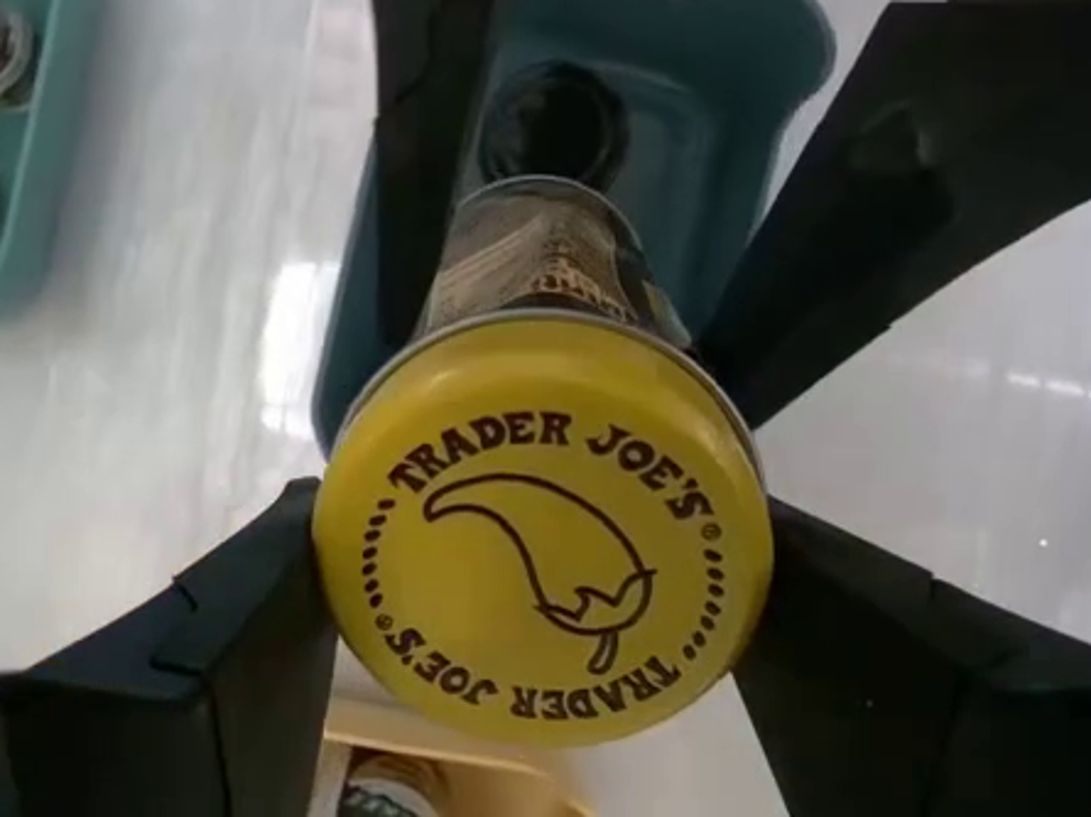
The estimated width of the yellow lid at 547,545 is 4.5 centimetres.
Measured from the camera, the yellow lid at 547,545 is 7.8 centimetres away.
